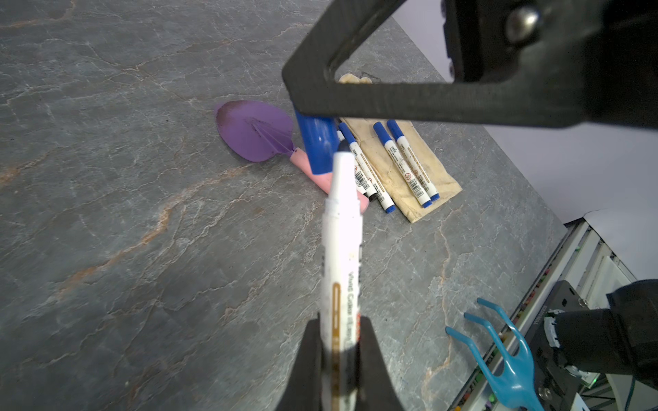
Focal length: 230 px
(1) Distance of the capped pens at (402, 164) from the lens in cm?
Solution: Its depth is about 32.1 centimeters.
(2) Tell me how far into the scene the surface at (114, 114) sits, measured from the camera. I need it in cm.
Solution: Estimated at 23.2 centimeters.
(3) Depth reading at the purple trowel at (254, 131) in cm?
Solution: Roughly 25.4 centimeters from the viewpoint.
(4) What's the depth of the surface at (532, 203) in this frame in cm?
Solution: I'd estimate 43.7 centimeters.
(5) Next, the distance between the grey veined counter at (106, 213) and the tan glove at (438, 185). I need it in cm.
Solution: It's about 38.3 centimeters.
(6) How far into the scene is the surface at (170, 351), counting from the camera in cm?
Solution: 16.9 centimeters or so.
